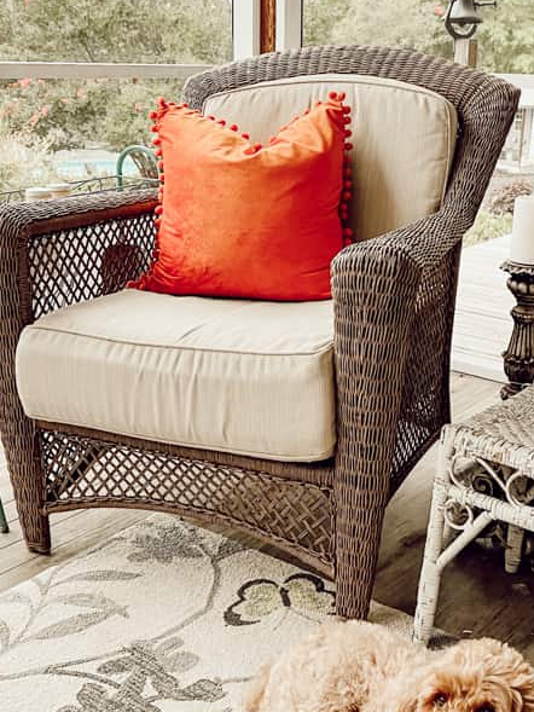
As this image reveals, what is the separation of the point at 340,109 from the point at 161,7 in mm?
1275

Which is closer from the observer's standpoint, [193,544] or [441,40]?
[193,544]

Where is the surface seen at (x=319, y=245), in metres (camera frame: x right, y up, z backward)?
(0.12, 0.24, -1.97)

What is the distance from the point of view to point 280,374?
1612mm

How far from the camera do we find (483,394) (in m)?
2.95

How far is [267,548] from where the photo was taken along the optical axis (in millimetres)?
2026

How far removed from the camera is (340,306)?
61.8 inches

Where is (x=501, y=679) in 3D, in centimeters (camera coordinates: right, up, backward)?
(27, -37, -101)

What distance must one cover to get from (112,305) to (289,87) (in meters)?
0.74

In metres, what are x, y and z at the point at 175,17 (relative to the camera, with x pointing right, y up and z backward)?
(-0.31, 1.15, -3.07)

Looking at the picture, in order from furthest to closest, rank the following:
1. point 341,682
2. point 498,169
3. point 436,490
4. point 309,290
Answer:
point 498,169
point 309,290
point 436,490
point 341,682

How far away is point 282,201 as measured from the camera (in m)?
1.93

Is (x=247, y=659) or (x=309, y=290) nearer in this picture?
(x=247, y=659)

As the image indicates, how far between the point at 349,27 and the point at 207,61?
0.53 metres

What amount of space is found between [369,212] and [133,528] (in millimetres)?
915

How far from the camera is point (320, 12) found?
10.6 ft

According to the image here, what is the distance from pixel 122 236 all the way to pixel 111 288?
0.13 meters

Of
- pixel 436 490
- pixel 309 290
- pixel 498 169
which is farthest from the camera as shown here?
pixel 498 169

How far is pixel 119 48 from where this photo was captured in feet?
9.60

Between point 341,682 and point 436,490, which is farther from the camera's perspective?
point 436,490

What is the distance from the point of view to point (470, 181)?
6.69 ft

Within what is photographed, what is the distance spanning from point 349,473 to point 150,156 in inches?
63.0

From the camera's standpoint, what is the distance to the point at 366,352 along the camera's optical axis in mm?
1563
